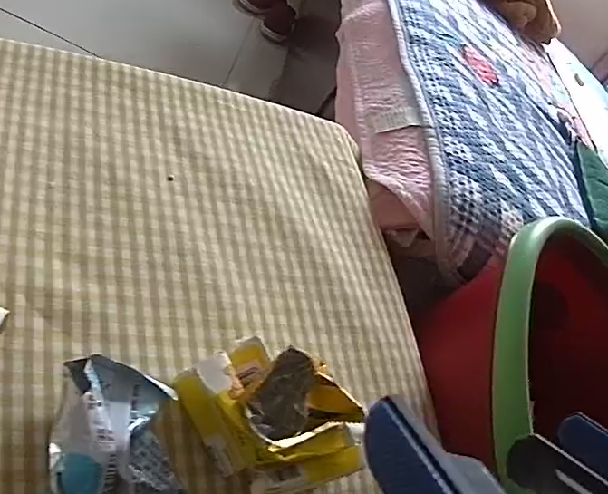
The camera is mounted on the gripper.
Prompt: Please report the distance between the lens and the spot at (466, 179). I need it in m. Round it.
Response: About 0.51 metres.

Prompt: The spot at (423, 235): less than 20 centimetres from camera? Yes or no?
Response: No.

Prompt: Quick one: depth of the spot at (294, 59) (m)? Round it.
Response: About 1.39 metres.

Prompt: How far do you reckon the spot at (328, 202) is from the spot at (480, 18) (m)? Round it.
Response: About 0.93 metres.

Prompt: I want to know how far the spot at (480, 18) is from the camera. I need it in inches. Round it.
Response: About 45 inches.

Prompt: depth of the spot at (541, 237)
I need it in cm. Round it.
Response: About 38 centimetres.

